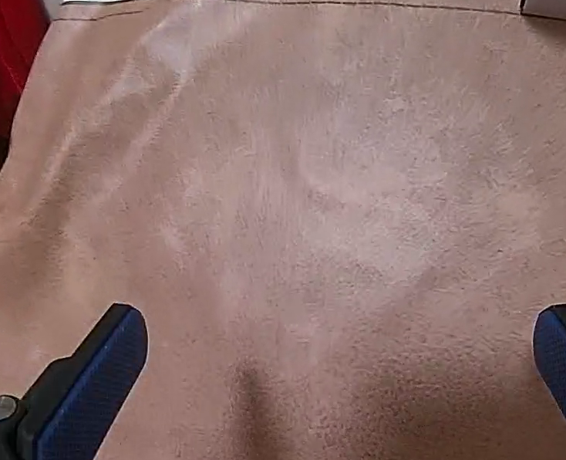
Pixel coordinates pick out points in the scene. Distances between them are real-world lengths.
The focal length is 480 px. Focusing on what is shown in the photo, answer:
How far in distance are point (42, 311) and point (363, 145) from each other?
16.3 centimetres

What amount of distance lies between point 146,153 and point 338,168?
3.36 inches

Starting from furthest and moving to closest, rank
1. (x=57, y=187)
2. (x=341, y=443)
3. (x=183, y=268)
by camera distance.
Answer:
(x=57, y=187)
(x=183, y=268)
(x=341, y=443)

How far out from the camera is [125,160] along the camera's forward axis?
0.202m

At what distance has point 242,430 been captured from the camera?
166 mm

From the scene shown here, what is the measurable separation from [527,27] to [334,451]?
0.597 feet

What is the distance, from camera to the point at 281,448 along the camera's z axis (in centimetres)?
16.1

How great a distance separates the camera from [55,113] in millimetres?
223

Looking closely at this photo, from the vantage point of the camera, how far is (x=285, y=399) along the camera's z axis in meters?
0.164

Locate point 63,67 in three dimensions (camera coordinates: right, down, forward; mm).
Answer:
(-123, -84, 228)

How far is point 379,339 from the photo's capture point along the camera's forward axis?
0.159 m

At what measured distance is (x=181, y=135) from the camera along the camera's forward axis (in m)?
0.197

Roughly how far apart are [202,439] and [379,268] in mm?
95

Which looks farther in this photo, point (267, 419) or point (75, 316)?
point (75, 316)

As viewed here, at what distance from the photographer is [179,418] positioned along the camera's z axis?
174mm

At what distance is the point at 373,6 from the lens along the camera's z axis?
0.604 ft

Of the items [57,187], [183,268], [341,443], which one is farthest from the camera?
[57,187]

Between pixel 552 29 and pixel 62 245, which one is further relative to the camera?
pixel 62 245

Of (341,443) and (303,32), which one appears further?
(303,32)

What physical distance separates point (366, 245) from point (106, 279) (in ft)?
0.362

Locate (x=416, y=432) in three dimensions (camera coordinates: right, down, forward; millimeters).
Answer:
(44, 72, 149)

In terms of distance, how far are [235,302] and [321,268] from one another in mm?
35

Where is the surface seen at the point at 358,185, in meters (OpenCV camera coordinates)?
(0.028, -0.016, 0.172)
